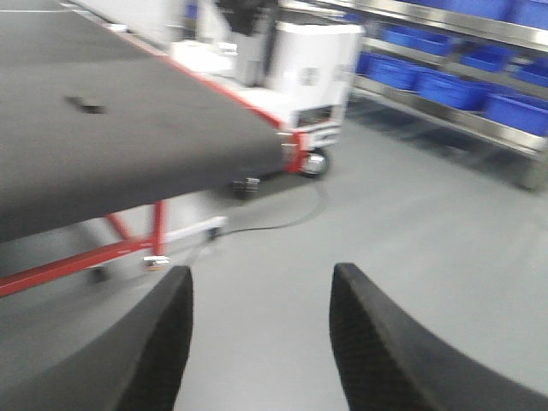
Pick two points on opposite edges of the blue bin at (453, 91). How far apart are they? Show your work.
Physical size ~ 19.1 cm
Edges: (450, 105), (457, 77)
Size in pixels = sqrt((457 - 450)**2 + (105 - 77)**2) = 29 px
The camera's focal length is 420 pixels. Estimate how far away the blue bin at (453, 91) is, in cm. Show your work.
Distance = focal length * physical size / size in pixels = 420 * 19.1 / 29 = 276.6 cm
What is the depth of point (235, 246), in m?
1.787
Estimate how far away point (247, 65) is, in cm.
200.3
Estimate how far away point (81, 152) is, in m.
0.668
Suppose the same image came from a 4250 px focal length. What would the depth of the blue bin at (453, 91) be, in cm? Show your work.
Distance = focal length * physical size / size in pixels = 4250 * 19.1 / 29 = 2799.1 cm
